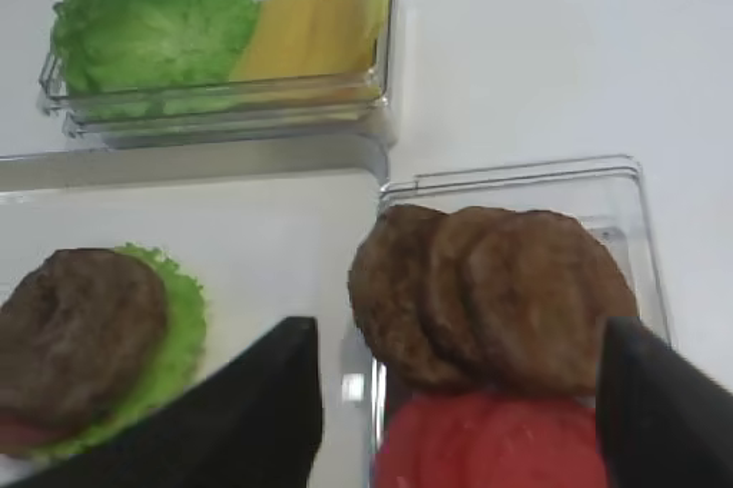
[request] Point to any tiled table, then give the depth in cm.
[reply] The camera can't see the tiled table from here.
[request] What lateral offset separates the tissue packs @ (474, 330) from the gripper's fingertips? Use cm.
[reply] I can't see the tissue packs here.
